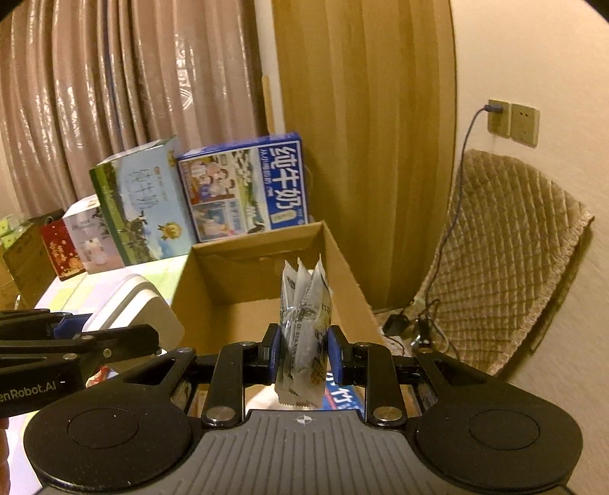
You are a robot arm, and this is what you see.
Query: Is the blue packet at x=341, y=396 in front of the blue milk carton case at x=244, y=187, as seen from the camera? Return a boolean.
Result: True
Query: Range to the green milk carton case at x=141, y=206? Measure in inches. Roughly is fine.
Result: 22 in.
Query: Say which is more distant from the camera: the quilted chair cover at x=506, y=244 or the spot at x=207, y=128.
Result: The spot at x=207, y=128.
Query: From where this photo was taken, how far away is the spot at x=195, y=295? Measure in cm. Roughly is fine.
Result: 40 cm.
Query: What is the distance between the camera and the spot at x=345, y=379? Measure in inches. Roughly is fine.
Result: 4 in.
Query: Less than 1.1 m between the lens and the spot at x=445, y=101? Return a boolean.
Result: True
